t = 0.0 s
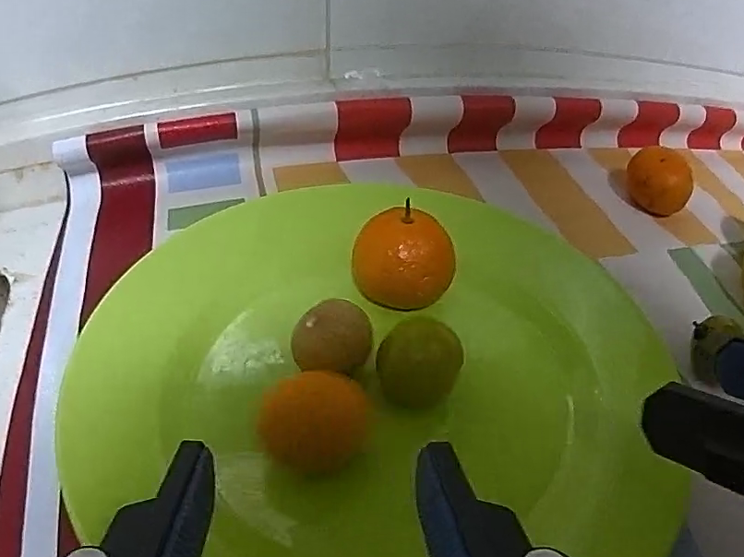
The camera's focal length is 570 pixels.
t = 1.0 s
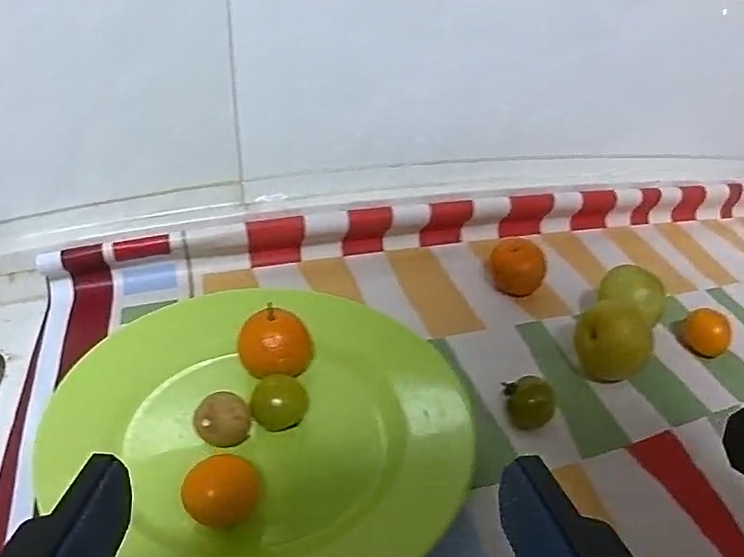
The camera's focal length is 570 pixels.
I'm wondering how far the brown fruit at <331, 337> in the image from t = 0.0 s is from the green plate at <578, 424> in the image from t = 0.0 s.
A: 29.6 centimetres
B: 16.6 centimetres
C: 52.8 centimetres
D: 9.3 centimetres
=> D
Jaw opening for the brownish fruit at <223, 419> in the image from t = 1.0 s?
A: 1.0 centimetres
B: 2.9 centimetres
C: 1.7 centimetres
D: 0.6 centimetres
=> B
